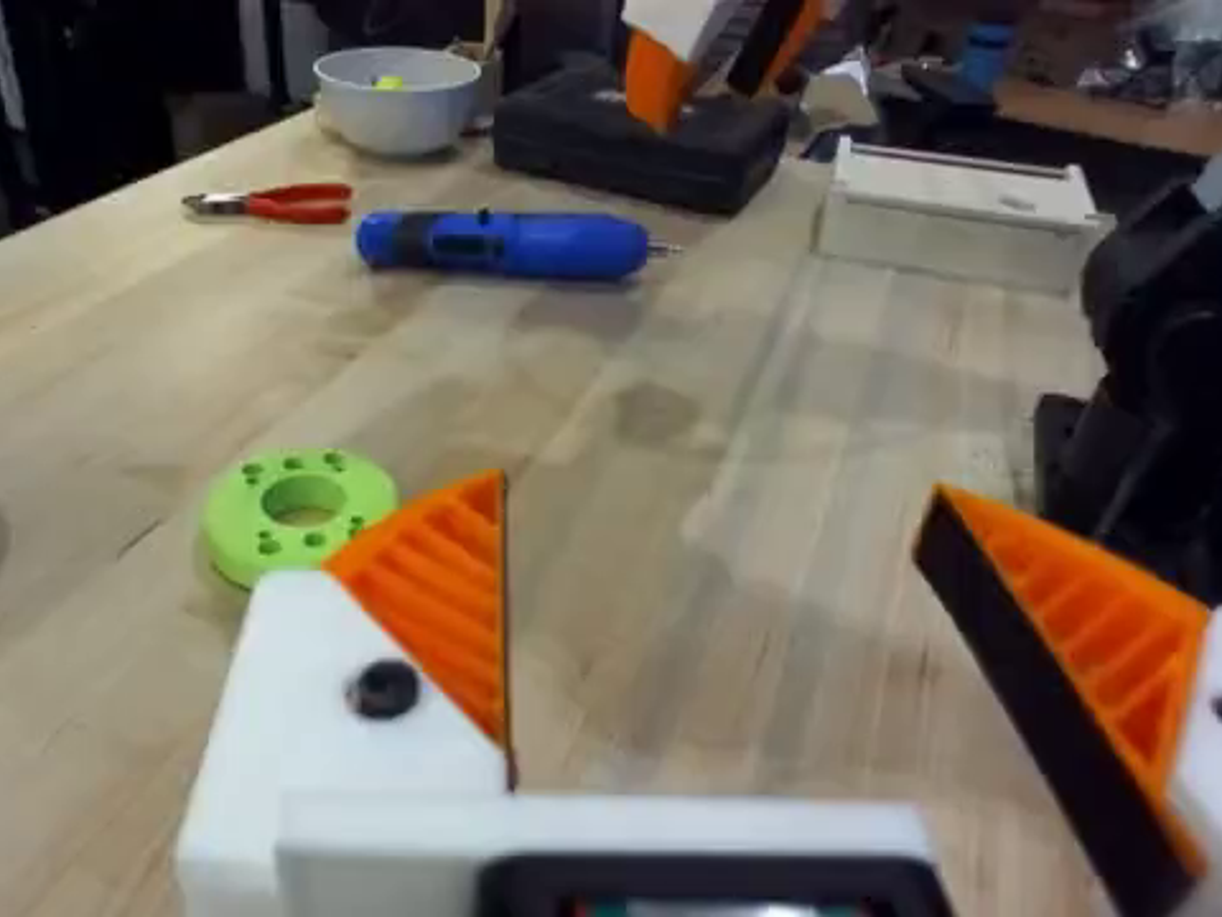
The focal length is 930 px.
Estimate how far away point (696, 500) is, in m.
0.468
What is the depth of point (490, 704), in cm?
13.7
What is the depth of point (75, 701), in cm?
35.1
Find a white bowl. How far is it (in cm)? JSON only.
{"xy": [398, 123], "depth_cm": 81.5}
